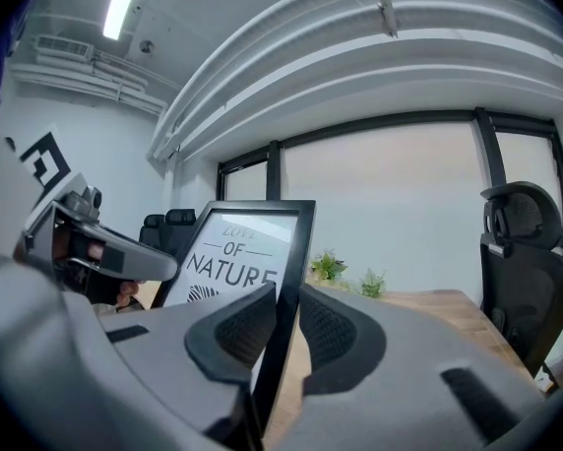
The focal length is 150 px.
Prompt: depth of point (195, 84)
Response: Around 26.8 inches.

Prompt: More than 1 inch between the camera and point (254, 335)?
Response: Yes.

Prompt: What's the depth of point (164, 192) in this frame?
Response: Around 73.6 inches.

